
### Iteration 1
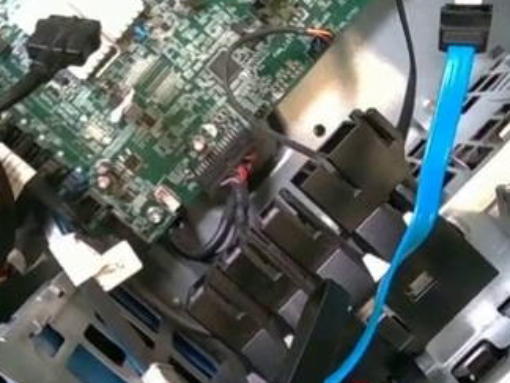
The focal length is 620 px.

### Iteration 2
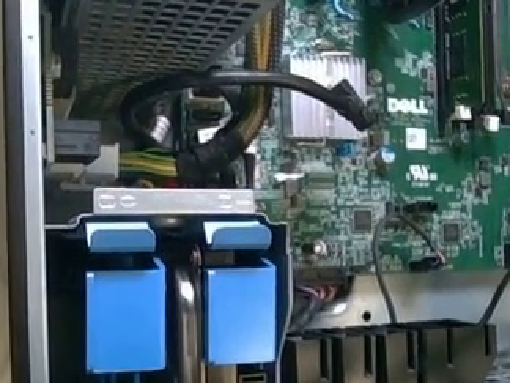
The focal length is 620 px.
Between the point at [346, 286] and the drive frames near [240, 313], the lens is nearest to the drive frames near [240, 313].
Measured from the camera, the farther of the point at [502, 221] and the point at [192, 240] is the point at [502, 221].
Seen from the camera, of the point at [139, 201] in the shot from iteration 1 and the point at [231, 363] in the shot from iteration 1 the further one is the point at [139, 201] in the shot from iteration 1.
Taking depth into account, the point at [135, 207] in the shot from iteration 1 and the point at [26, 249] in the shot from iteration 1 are 5.5 centimetres apart.
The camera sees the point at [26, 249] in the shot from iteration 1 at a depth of 26.8 centimetres.
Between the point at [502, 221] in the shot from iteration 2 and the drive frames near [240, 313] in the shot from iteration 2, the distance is 26.2 centimetres.
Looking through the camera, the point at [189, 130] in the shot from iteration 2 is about 30.6 centimetres away.
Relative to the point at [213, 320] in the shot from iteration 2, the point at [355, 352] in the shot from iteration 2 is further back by 8.6 centimetres.
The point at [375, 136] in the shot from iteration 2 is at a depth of 34.7 centimetres.
